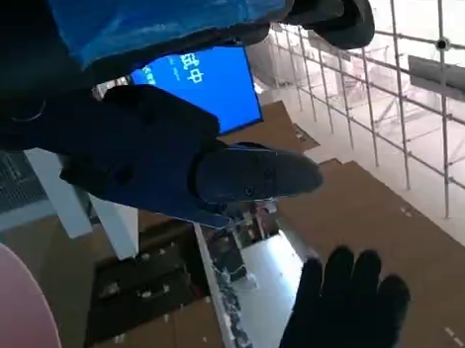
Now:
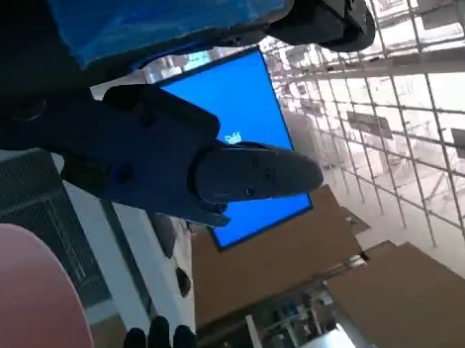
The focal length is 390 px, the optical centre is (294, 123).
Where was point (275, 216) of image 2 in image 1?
[224, 126]
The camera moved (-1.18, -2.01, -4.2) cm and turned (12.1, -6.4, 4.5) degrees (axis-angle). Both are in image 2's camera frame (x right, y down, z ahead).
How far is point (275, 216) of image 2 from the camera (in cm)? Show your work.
In image 1: (224, 126)
Lens distortion: small
Corrected for the turn = (224, 126) rotated by (-12.1, 6.4, -4.5) degrees = (271, 213)
Parallax in x = 271 - 275 = -4 px, too small to triangulate
Depth: about 132.5 cm
